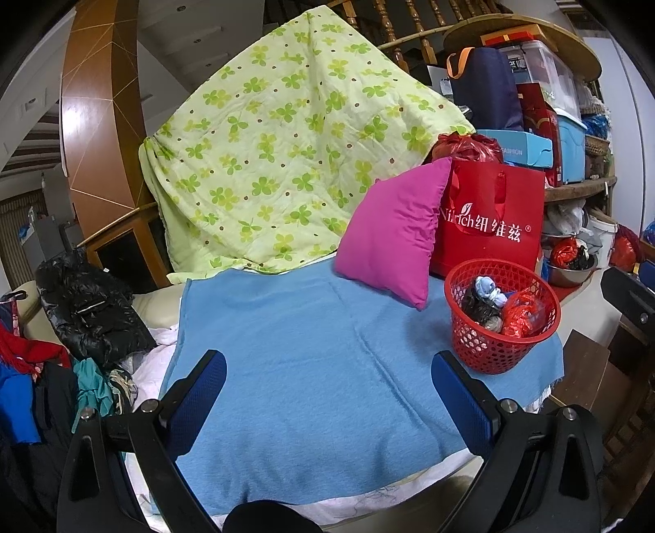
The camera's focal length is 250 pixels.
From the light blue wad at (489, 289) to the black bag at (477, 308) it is 39 mm.
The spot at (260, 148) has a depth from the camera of 1063 mm.
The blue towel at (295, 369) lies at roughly 513 mm from the camera.
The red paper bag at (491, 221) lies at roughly 493 mm from the camera.
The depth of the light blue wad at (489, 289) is 359 mm.
